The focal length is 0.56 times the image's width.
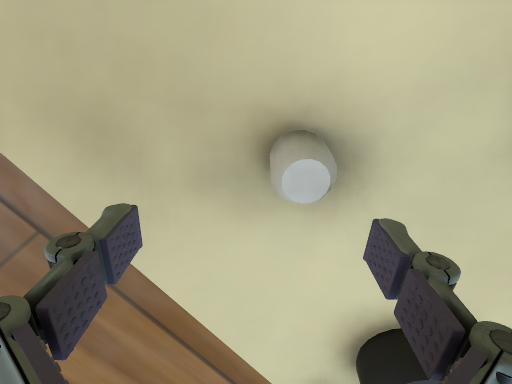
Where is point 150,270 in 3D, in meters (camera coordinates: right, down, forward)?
(-0.071, 0.053, 0.199)

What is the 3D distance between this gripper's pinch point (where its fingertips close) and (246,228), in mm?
44

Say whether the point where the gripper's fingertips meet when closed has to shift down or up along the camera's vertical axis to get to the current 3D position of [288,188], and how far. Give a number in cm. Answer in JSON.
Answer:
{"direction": "up", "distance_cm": 2.0}

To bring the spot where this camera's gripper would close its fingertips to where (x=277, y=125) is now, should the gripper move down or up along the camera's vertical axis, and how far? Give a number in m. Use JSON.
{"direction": "up", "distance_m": 0.053}

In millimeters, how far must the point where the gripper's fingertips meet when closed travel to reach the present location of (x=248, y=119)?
58

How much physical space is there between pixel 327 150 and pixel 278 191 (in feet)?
0.097

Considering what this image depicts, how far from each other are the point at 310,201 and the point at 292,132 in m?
0.039

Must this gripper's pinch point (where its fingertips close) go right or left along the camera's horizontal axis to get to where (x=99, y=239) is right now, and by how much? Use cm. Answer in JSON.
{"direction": "left", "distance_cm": 5.7}

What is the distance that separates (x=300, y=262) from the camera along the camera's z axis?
19.2 cm

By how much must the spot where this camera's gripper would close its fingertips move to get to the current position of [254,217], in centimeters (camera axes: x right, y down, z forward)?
(0.0, -0.3, 4.0)

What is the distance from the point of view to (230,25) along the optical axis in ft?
0.443

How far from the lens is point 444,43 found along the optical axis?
13.6 cm

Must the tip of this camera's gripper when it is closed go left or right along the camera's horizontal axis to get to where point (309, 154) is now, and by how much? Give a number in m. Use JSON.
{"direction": "right", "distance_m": 0.024}

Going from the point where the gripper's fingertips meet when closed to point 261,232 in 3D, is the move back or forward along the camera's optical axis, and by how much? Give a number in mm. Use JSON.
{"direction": "forward", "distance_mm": 44}

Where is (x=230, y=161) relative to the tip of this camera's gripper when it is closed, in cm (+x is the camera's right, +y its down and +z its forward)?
(-1.3, -3.5, 2.5)

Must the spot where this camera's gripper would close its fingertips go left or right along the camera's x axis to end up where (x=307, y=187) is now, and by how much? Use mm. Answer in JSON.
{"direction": "right", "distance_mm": 24}

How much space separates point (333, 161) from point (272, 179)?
0.097 feet

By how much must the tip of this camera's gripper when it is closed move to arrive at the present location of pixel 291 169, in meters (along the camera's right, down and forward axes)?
(0.016, -0.028, -0.008)

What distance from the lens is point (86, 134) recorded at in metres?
0.159

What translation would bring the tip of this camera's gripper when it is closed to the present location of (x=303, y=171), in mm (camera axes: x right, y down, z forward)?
(22, -27, -8)
